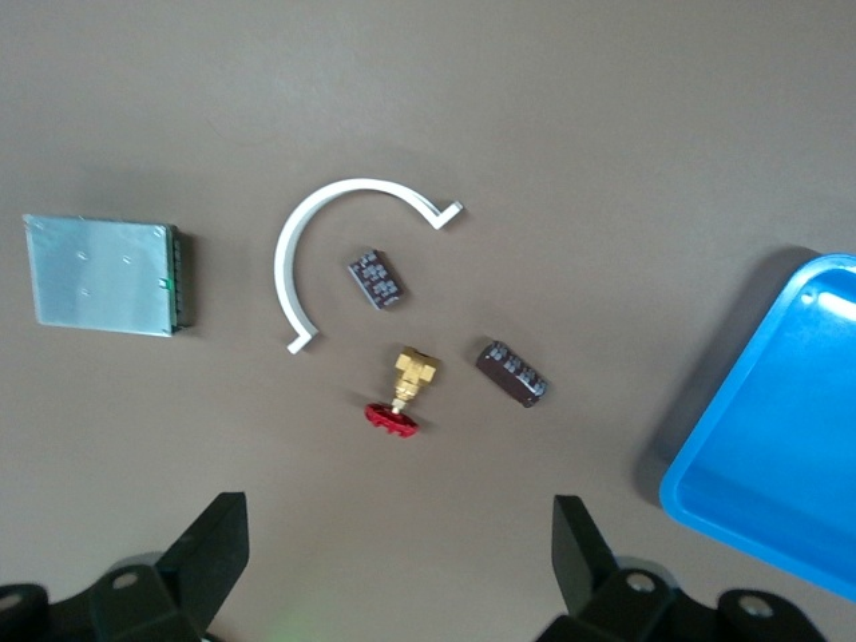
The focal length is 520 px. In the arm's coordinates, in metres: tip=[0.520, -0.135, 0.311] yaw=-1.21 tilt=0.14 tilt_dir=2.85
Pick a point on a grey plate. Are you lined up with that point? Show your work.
Grey plate: pixel (100, 273)
Spot straight below the gripper: (451, 324)
Gap right in the image ~ -0.307 m
Gap up in the image ~ 0.054 m
Image right, in the arm's axes = (cos(yaw), sin(yaw)) = (cos(-1.21), sin(-1.21)) = (0.353, -0.936)
Image up, in the arm's axes = (-sin(yaw), cos(yaw)) = (0.936, 0.353)
Move = gap right * image right + gap up * image up = -0.307 * (0.353, -0.936) + 0.054 * (0.936, 0.353) = (-0.058, 0.306) m
Target = tip + move = (0.520, -0.135) + (-0.058, 0.306) = (0.462, 0.171) m
Distance to move = sqrt((-0.058)**2 + 0.306**2) = 0.311 m
Lined up (within 0.02 m)? 0.311 >= 0.02, so no
